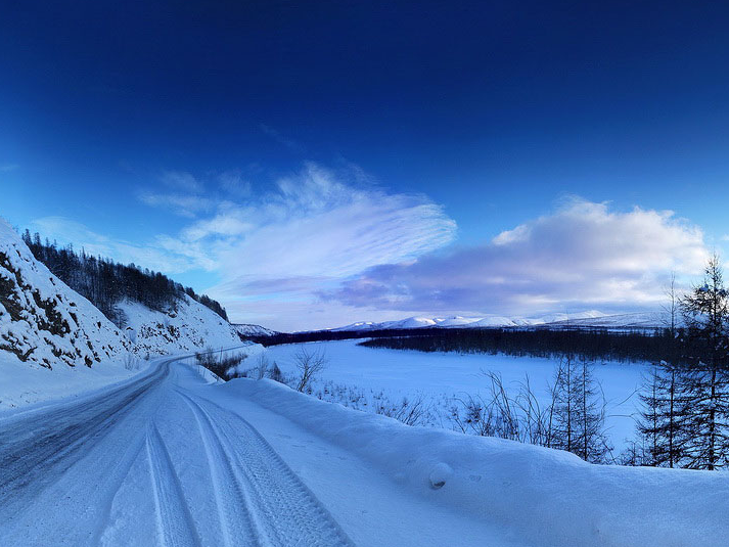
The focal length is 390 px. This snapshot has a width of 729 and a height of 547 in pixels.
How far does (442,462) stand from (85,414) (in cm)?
940

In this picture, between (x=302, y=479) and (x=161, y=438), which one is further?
(x=161, y=438)

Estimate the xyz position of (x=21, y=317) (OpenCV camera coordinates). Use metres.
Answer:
(-18.59, 2.34, 17.54)

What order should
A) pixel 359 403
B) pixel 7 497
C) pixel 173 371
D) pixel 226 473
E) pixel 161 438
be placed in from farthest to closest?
pixel 173 371 > pixel 359 403 > pixel 161 438 > pixel 226 473 > pixel 7 497

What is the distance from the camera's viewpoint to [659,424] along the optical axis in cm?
1931

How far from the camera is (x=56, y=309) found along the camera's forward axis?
21.4m

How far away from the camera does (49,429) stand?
683 centimetres

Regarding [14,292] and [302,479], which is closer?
[302,479]

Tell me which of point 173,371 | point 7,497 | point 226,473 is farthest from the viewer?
point 173,371

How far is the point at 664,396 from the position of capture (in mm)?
20374

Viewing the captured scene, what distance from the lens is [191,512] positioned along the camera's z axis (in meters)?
3.53

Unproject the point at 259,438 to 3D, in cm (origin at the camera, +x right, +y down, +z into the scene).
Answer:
(-217, 326, 722)

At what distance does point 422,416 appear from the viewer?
1861 cm

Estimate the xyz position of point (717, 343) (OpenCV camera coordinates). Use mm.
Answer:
(12449, 2707, 17254)

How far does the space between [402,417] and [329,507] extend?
40.4 feet

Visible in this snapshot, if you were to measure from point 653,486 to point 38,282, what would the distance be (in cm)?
2930

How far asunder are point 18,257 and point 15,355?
937 centimetres

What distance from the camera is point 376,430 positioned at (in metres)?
6.97

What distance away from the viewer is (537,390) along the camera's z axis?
1440 inches

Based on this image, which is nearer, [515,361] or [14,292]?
[14,292]

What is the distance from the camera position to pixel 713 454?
16.5 m

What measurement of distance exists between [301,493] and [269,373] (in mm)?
25648

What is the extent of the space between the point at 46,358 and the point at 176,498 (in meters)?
20.0
